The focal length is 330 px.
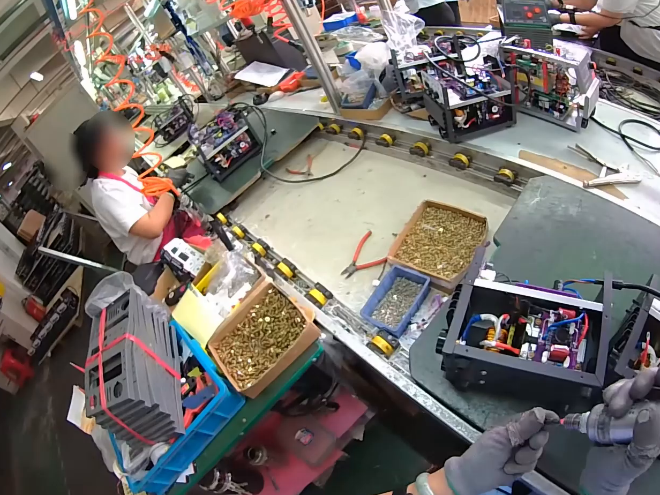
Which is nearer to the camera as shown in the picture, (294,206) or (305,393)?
(305,393)

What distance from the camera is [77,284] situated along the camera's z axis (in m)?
3.051

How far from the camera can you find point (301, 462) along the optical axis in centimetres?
82.1

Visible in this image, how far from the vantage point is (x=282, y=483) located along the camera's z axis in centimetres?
83.1

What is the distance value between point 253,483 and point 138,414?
1.713 ft

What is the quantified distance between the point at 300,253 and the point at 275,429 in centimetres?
52.9

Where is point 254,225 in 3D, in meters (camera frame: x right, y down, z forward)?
(-0.264, -0.077, 1.130)

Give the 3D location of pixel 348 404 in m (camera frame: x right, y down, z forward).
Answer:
(0.056, 0.488, 0.940)

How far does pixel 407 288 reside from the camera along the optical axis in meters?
0.733

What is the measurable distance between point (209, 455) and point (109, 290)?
0.493 m

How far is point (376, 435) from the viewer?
1185mm

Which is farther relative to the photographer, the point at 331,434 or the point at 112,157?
the point at 112,157

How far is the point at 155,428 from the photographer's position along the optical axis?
19.64 inches

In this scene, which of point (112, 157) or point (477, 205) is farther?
point (112, 157)

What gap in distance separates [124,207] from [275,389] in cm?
88.4

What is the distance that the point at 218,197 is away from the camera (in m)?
1.206

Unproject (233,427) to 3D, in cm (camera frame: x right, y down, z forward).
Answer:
(-20.6, 37.5, 59.4)

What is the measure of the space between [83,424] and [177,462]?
16.45 inches

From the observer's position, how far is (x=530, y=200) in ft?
2.161

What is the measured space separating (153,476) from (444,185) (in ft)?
3.487

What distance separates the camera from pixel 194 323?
75.2 cm
